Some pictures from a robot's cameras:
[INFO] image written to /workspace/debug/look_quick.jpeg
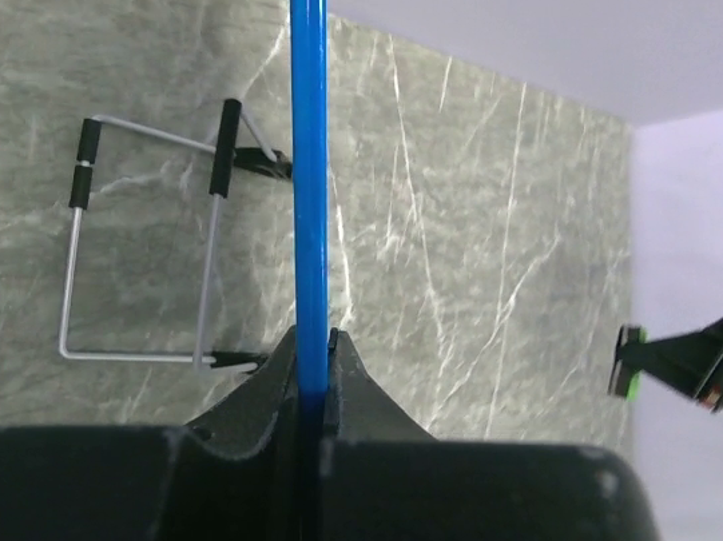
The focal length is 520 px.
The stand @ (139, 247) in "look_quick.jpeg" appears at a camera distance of 34.1 centimetres.
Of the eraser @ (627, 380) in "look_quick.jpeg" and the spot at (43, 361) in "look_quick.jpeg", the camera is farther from the eraser @ (627, 380) in "look_quick.jpeg".
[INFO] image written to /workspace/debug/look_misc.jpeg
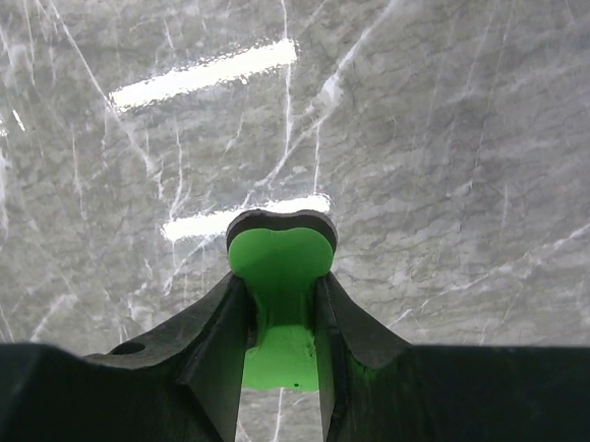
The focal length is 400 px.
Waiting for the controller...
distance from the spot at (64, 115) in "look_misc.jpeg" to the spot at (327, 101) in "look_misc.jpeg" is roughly 19.0 centimetres
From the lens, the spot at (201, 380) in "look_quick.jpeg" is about 37.0 centimetres away.
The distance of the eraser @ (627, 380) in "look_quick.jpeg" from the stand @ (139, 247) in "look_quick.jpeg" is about 45.8 centimetres.
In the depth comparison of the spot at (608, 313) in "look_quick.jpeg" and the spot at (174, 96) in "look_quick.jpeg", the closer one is the spot at (174, 96) in "look_quick.jpeg".
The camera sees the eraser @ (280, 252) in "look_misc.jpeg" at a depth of 12.4 centimetres.
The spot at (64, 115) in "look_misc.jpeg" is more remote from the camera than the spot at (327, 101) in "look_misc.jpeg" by 3.9 centimetres.
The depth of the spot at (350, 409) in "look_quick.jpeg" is 8.6 centimetres.
